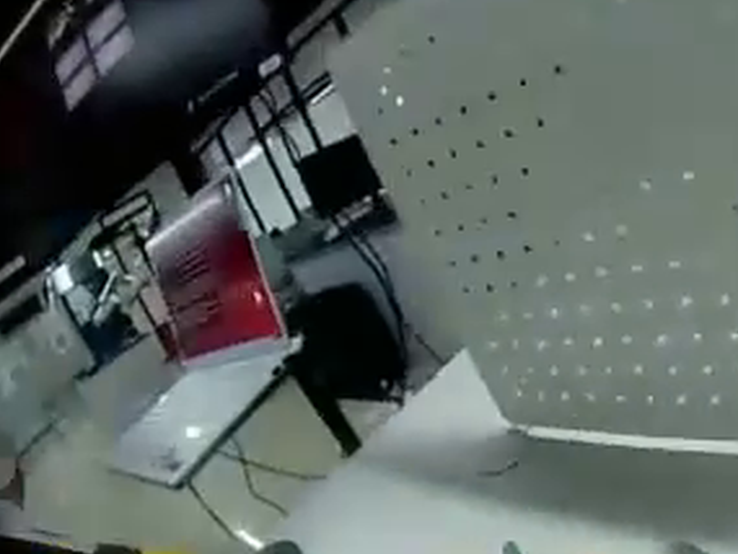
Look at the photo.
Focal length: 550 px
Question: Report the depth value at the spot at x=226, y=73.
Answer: 59.4 centimetres

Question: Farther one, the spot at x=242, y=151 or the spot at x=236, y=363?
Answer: the spot at x=242, y=151

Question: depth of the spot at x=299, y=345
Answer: 71.2 centimetres

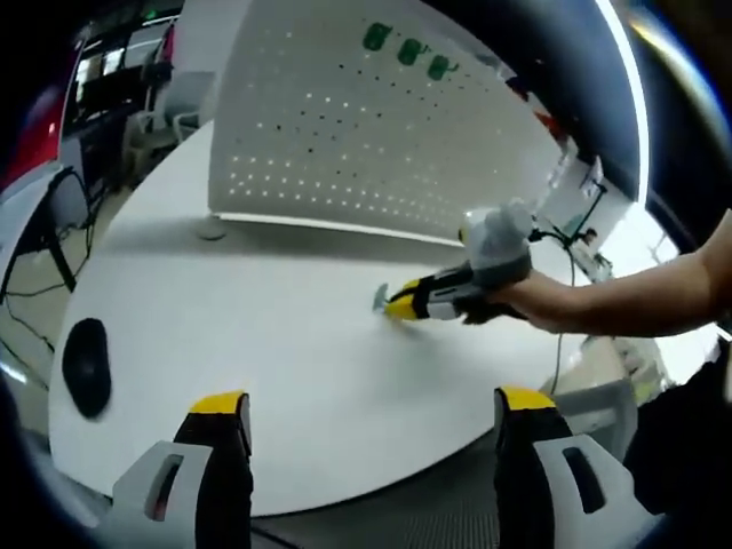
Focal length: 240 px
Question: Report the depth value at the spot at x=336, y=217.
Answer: 40.1 centimetres

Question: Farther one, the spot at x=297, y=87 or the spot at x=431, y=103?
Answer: the spot at x=431, y=103

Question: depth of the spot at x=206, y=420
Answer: 6.6 centimetres

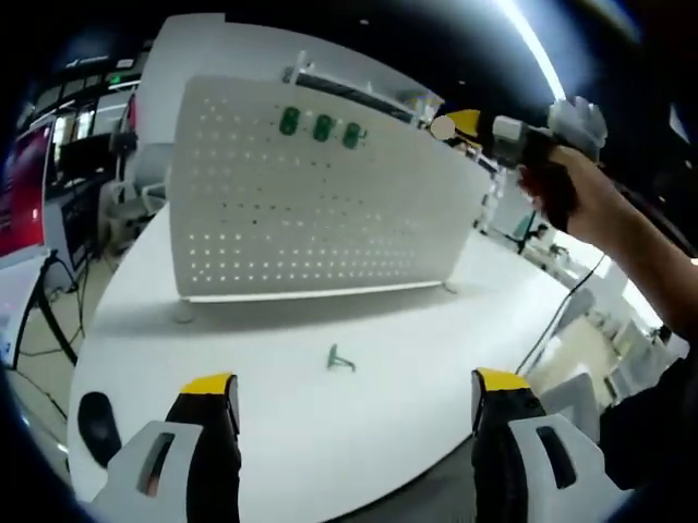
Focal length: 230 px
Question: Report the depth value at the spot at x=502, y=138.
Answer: 17.1 centimetres

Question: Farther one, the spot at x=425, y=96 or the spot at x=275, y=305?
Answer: the spot at x=425, y=96

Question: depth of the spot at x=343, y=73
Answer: 215.9 centimetres

